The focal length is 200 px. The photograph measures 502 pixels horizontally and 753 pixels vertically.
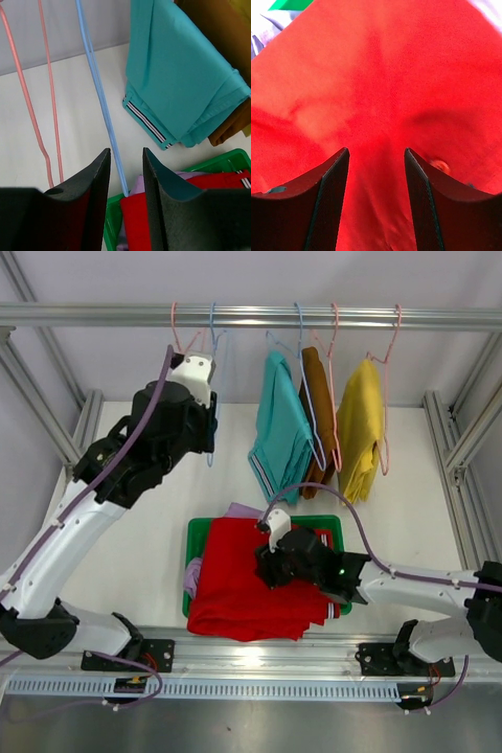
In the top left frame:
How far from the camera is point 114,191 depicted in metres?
0.507

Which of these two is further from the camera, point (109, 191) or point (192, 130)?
point (109, 191)

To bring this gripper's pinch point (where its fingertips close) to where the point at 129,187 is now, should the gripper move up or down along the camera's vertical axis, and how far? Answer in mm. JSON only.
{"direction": "down", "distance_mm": 136}

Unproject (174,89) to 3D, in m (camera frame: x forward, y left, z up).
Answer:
(0.390, -0.095, 0.070)

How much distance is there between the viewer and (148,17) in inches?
13.82

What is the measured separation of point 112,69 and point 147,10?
0.302 meters

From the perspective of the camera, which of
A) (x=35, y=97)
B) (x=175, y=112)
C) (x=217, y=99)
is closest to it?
(x=217, y=99)

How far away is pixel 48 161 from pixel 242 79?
18.69 inches

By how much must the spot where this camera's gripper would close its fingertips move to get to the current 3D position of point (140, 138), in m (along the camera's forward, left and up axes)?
(0.407, -0.040, -0.016)

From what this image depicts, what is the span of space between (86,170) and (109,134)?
0.455m

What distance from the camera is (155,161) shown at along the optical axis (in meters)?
0.113

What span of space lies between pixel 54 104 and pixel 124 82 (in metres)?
0.213

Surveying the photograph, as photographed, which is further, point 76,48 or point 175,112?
point 76,48

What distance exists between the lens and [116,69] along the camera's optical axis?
63.3cm

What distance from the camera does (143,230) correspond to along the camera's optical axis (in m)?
0.406

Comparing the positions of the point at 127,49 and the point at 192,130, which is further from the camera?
the point at 127,49

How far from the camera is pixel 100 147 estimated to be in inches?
21.72

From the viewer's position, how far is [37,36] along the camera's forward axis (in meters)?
0.563

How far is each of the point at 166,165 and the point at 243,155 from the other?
181 mm

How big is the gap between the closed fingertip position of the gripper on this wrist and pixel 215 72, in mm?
213

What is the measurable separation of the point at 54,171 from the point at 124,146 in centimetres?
19.4

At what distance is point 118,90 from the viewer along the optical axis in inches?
23.96

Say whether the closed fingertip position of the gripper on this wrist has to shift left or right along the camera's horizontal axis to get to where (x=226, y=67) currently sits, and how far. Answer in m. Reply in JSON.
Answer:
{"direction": "right", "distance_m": 0.140}

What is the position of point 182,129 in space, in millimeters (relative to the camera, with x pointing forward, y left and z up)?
(428, -119, -8)

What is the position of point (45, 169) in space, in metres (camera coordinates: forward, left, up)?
(0.535, 0.210, -0.116)

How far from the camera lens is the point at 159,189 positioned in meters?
0.076

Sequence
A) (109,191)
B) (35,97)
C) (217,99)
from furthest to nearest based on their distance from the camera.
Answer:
1. (35,97)
2. (109,191)
3. (217,99)
